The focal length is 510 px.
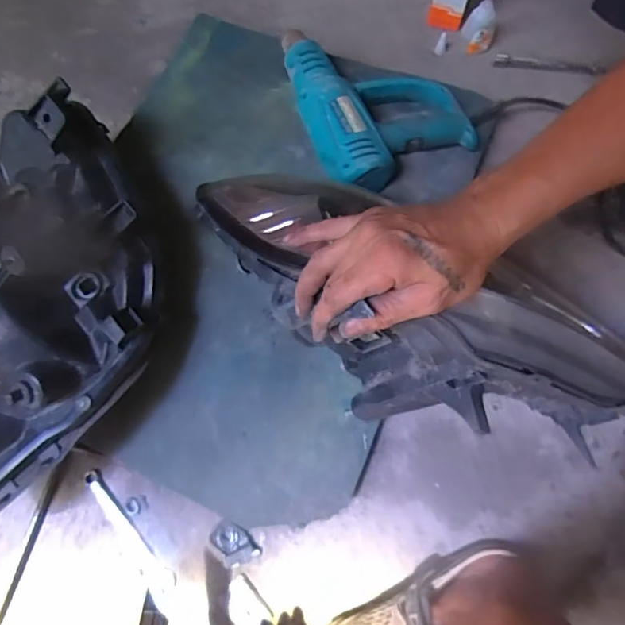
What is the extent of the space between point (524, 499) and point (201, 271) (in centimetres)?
43.4

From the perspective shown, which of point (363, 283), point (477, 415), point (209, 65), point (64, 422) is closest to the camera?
point (363, 283)

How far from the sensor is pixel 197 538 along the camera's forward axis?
577 mm

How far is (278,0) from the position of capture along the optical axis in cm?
74.6

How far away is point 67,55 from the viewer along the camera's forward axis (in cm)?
73.5

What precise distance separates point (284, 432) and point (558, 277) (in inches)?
15.14

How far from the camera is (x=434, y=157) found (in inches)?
24.56

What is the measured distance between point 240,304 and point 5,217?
10.07 inches

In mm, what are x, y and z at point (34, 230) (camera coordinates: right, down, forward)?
(-280, -83, 505)

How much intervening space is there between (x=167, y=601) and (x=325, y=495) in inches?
8.11

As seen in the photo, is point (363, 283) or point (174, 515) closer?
point (363, 283)

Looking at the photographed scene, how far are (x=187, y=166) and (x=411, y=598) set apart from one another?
1.742 feet

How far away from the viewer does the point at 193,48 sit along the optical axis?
66.8 cm

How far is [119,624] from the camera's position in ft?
1.851

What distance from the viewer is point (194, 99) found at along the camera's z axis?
654 mm

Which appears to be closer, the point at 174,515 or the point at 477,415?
the point at 477,415

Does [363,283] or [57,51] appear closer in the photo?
[363,283]

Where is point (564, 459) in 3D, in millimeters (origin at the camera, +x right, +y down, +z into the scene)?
(274, 158, 577)

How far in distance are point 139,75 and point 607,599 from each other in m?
0.848

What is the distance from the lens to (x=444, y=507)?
0.575 metres

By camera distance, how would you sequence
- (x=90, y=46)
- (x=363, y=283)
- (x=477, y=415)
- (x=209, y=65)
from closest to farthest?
(x=363, y=283)
(x=477, y=415)
(x=209, y=65)
(x=90, y=46)

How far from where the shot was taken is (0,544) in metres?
0.582

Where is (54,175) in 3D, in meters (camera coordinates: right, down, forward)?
(-0.274, -0.146, 0.528)
